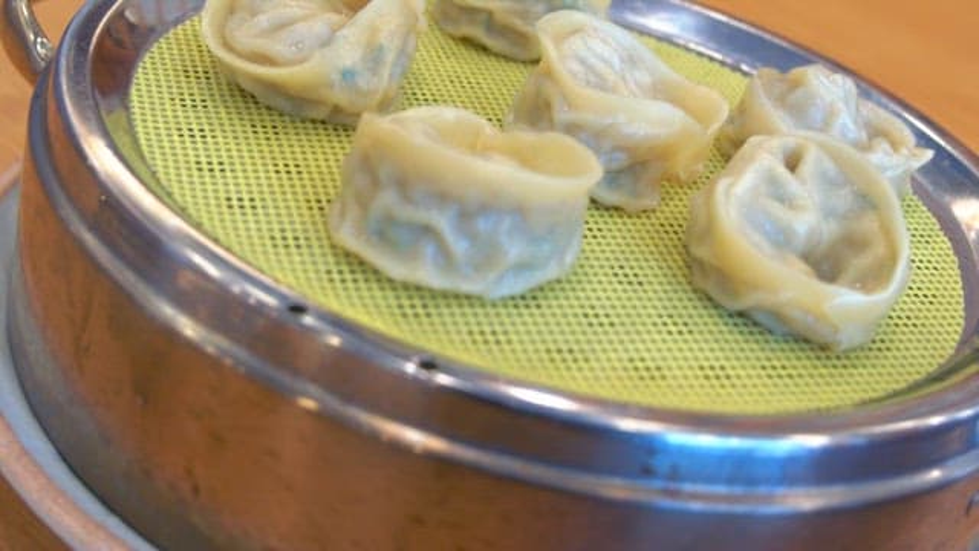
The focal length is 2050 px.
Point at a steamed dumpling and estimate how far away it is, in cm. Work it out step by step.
Location: (462, 202)
Opposite edges: (343, 190), (585, 211)
Size in pixels = √((585 − 343)² + (211 − 190)²) = 243 px
True size ≈ 5.0 cm
Distance from the camera = focal length × true size ÷ size in pixels = 2050 × 5.0 ÷ 243 = 42.2 cm
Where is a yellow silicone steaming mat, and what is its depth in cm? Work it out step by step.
Location: (548, 325)
Opposite edges: (138, 135), (933, 368)
Size in pixels = √((933 − 138)² + (368 − 135)²) = 828 px
True size ≈ 17.6 cm
Distance from the camera = focal length × true size ÷ size in pixels = 2050 × 17.6 ÷ 828 = 43.6 cm
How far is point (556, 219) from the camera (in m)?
0.424
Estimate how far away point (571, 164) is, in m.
0.434
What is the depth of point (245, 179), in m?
0.436
